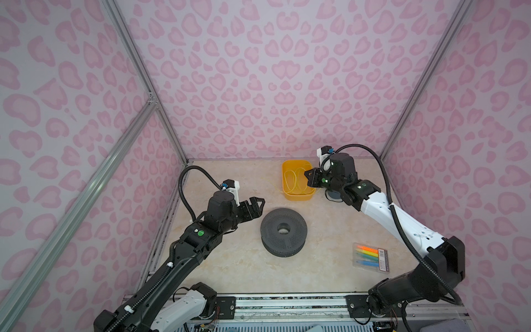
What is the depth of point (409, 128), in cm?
103.2
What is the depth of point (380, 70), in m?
0.888
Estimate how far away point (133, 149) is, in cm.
83.8
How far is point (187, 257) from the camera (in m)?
0.475
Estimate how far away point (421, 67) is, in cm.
87.4
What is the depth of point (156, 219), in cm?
99.7
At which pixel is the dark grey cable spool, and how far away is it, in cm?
(283, 234), 86.2 cm
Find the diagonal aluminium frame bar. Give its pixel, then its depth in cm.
(63, 223), 53.7 cm
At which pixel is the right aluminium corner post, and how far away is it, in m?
(464, 6), 0.700 m
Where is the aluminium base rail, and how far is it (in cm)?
(307, 305), 76.3 cm
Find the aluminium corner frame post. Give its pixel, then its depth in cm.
(132, 50), 78.7 cm
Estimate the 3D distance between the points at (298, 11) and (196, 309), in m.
1.042
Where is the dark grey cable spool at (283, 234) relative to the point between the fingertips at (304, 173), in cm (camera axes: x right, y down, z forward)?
-8.0, 25.6, 5.5
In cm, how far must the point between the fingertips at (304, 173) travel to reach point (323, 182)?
13.0
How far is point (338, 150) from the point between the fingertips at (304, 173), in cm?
16.4
